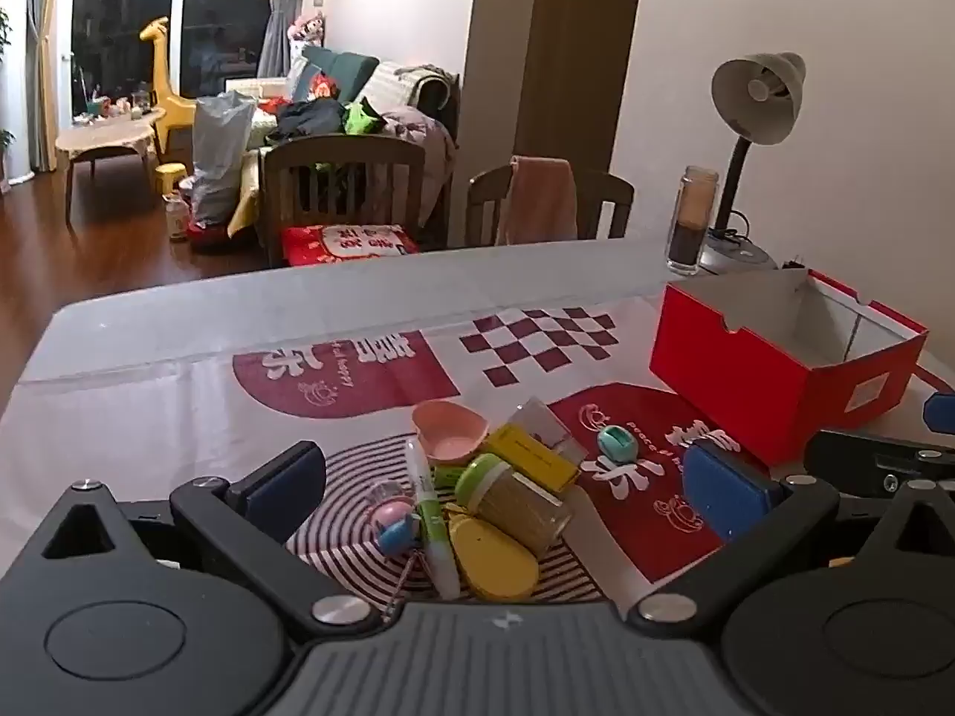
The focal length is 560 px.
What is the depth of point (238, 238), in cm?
243.5
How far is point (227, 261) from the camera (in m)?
2.336
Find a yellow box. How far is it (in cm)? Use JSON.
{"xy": [509, 443], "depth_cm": 42.1}
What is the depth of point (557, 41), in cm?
234.4
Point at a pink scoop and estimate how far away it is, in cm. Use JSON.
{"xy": [451, 433], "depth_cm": 48.4}
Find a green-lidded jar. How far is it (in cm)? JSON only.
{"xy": [488, 490], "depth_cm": 37.7}
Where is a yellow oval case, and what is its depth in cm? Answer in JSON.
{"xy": [501, 570], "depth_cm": 34.6}
